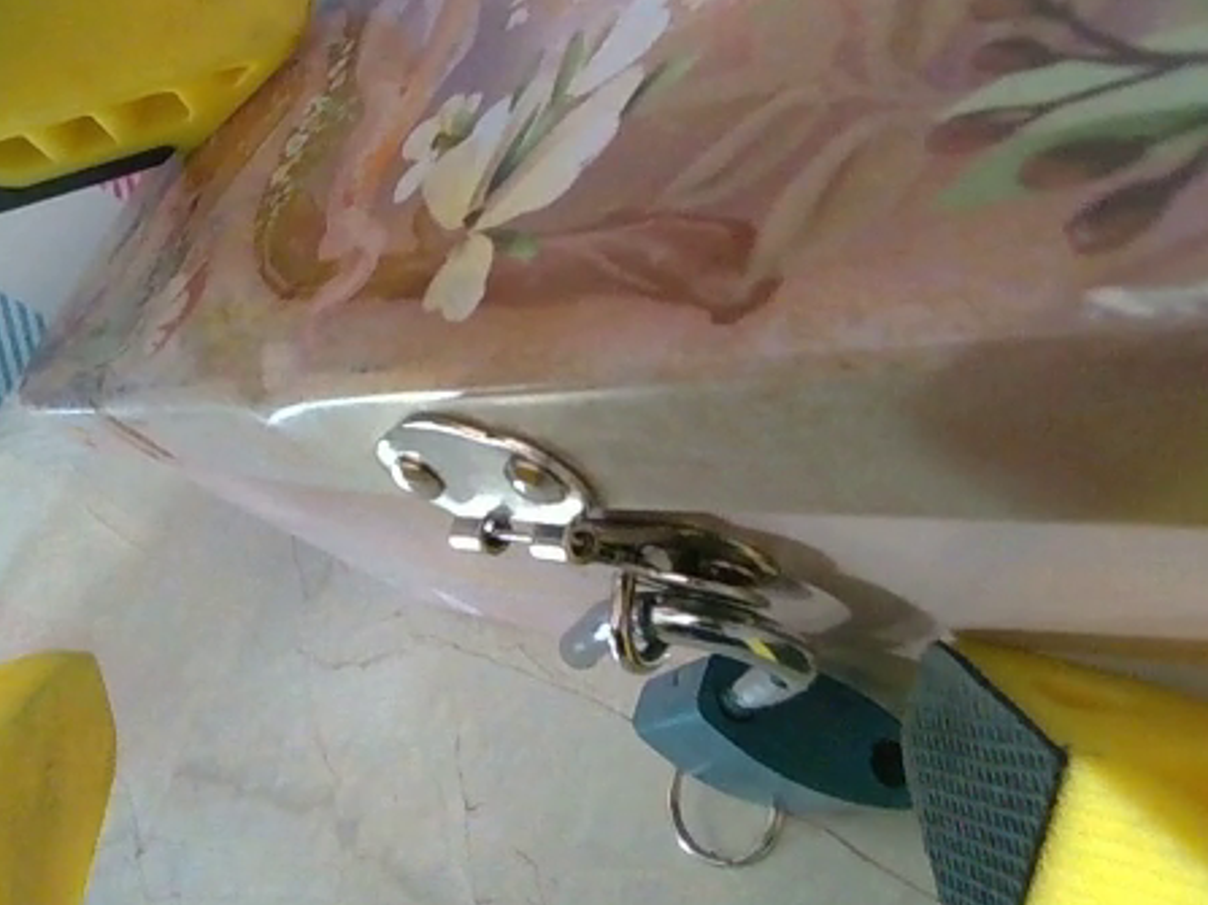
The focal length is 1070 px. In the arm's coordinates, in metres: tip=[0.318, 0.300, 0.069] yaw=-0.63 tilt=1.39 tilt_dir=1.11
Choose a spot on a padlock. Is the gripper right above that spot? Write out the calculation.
Padlock: at (776, 744)
Going straight down, the gripper lands at: (862, 888)
Error right in the image ≈ 0.007 m (measured parallel to the ground, though from here the point appears left of the landing spot)
Error up in the image ≈ 0.006 m
Image right, in the arm's axes = (cos(yaw), sin(yaw)) = (cos(-0.63), sin(-0.63)) = (0.808, -0.589)
Image up, in the arm's axes = (-sin(yaw), cos(yaw)) = (0.589, 0.808)
Move = error right × image right + error up × image up = 0.007 × (0.808, -0.589) + 0.006 × (0.589, 0.808) = (0.009, 0.001) m
Goal = tip + move = (0.318, 0.300) + (0.009, 0.001) = (0.327, 0.301) m
Distance to move = √(0.009² + 0.001²) = 0.009 m
Lined up (within 0.02 m)? 0.009 < 0.02, so yes
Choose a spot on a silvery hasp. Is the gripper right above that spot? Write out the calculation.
Silvery hasp: at (493, 474)
Going straight down, the gripper lands at: (862, 888)
Error right in the image ≈ 0.014 m (measured parallel to the ground, though from here the point appears left of the landing spot)
Error up in the image ≈ 0.006 m
Image right, in the arm's axes = (cos(yaw), sin(yaw)) = (cos(-0.63), sin(-0.63)) = (0.808, -0.589)
Image up, in the arm's axes = (-sin(yaw), cos(yaw)) = (0.589, 0.808)
Move = error right × image right + error up × image up = 0.014 × (0.808, -0.589) + 0.006 × (0.589, 0.808) = (0.015, -0.003) m
Goal = tip + move = (0.318, 0.300) + (0.015, -0.003) = (0.333, 0.297) m
Distance to move = √(0.015² + (-0.003)²) = 0.015 m
Lined up (within 0.02 m)? 0.015 < 0.02, so yes
